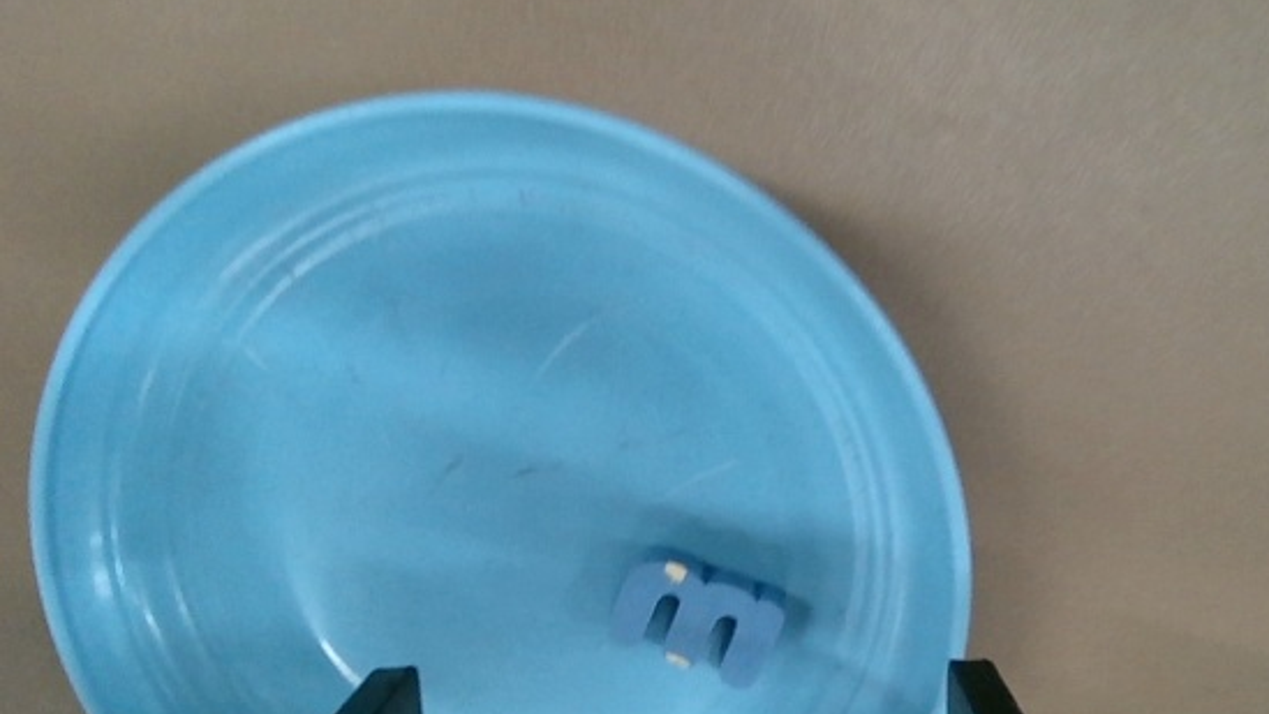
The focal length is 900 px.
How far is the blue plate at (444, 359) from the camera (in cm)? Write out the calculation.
Actual span ≈ 19.3 cm
Opposite edges: (33, 508), (962, 508)
Span in the image = 962 - 33 = 929 px
Depth = focal length × actual span / span in the image = 900 × 19.3 / 929 = 18.7 cm
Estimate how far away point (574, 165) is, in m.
0.18
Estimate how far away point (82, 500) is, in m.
0.19
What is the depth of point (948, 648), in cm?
17.6
